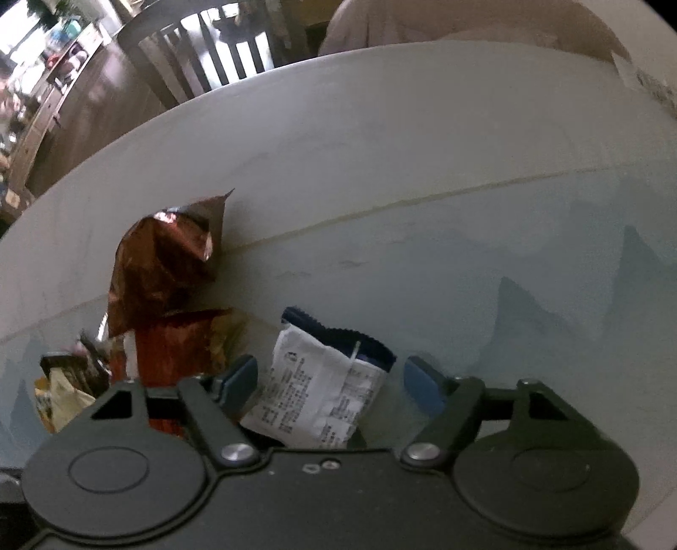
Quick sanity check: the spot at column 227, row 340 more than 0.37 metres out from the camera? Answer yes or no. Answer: no
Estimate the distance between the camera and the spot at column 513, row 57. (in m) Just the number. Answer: 0.211
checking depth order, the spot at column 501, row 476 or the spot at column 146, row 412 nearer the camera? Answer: spot at column 501, row 476
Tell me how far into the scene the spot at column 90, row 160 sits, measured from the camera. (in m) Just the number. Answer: 0.255
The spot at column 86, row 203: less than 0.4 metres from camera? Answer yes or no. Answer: yes
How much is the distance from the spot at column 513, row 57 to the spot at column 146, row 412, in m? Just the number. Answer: 0.378
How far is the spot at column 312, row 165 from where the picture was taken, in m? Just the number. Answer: 0.201
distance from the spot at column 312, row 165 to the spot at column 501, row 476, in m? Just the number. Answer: 0.201
